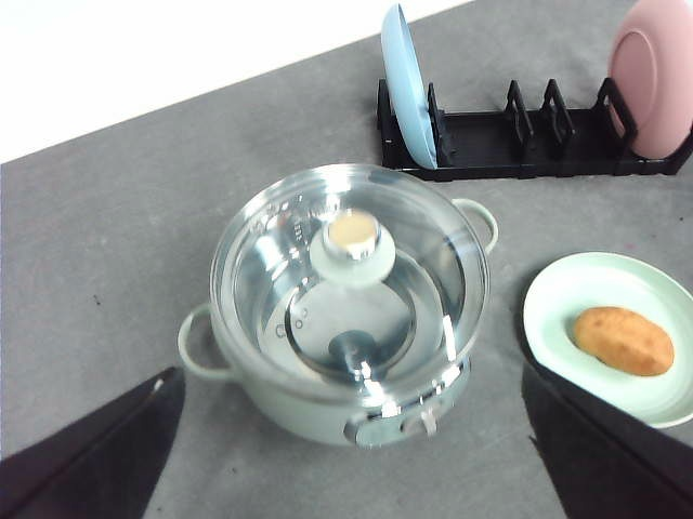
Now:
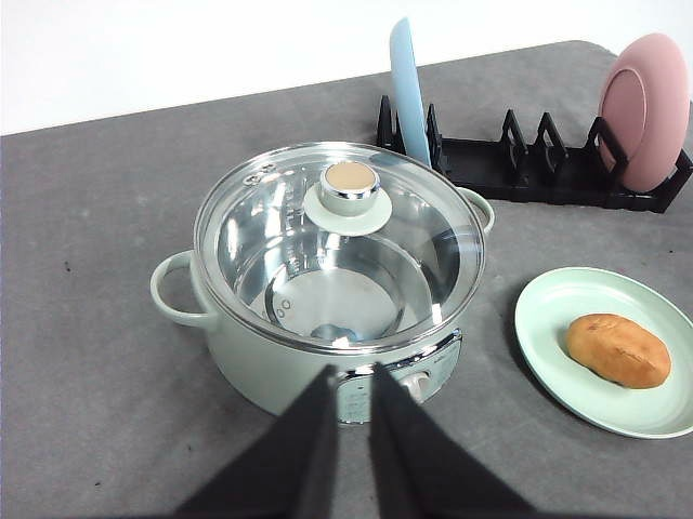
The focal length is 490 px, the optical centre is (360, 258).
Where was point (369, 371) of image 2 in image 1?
[386, 415]
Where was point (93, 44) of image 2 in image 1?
[80, 60]
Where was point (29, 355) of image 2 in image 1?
[79, 393]
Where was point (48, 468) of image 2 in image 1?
hidden
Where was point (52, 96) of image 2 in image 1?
[49, 117]
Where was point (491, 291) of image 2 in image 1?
[499, 283]
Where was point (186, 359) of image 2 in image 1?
[219, 384]
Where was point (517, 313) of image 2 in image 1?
[525, 308]
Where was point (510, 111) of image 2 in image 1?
[514, 82]
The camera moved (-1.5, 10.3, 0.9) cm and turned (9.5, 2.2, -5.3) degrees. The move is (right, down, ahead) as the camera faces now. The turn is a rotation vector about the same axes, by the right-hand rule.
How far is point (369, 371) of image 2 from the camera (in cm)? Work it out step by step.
Same point in image 1: (386, 415)
Lens distortion: small
Without the rotation = (386, 415) rotated by (-9.5, -2.2, 5.3) degrees = (349, 511)
Parallax in y = 511 − 371 = 140 px
Pixels from centre = 511 − 258 = 253 px
Depth = (focal length × move down − pixels from centre × move ahead) ÷ parallax = (490 × 10.3 − 253 × 0.9) ÷ 140 = (5047 − 227.7) ÷ 140 = 4819.3 ÷ 140 = 34.4 cm
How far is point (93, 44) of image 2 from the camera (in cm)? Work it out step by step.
Same point in image 1: (80, 60)
Lens distortion: small
Without the rotation = (80, 60) rotated by (-9.5, -2.2, 5.3) degrees = (86, 122)
Parallax in y = 122 − 44 = 78 px
Pixels from centre = 122 − 258 = -136 px
Depth = (focal length × move down − pixels from centre × move ahead) ÷ parallax = (490 × 10.3 − (-136) × 0.9) ÷ 78 = (5047 − (-122.4)) ÷ 78 = 5169.4 ÷ 78 = 66.3 cm
